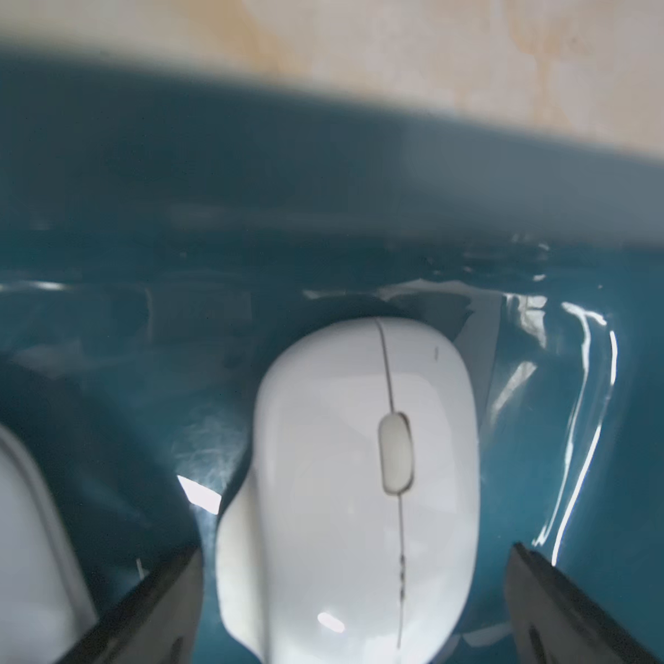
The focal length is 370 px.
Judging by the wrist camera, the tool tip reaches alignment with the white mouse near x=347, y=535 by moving up.
